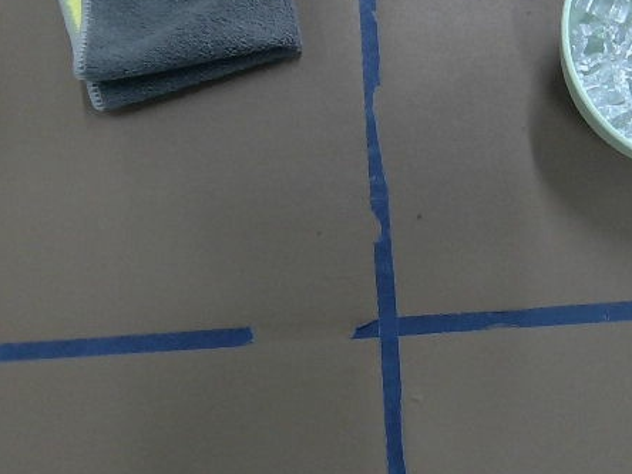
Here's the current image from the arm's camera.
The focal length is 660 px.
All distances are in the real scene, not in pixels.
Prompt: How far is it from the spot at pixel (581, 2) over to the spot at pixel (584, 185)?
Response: 95 millimeters

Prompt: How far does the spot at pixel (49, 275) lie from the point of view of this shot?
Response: 373 millimeters

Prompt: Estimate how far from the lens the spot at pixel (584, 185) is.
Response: 343 millimeters

